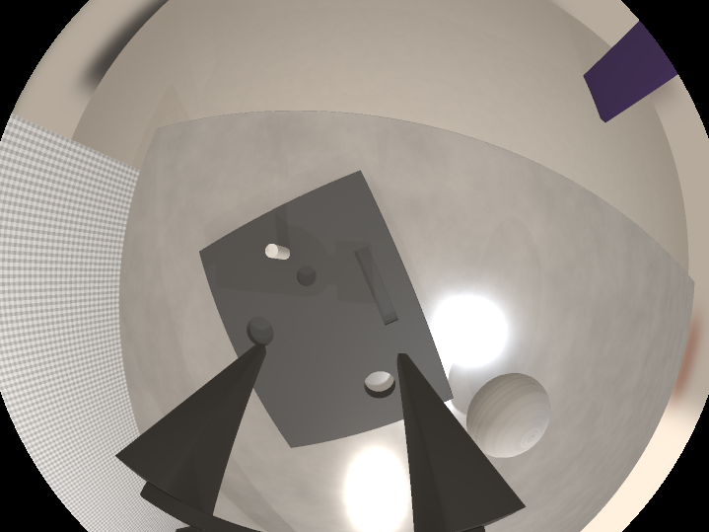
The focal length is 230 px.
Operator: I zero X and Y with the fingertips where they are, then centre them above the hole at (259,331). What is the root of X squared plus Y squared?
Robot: 0.06 meters.
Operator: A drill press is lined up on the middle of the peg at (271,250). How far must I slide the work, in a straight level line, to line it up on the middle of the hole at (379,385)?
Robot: 0.11 meters.
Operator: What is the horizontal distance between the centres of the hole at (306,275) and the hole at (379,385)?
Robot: 0.09 meters.
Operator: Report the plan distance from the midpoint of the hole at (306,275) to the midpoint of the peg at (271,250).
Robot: 0.02 meters.
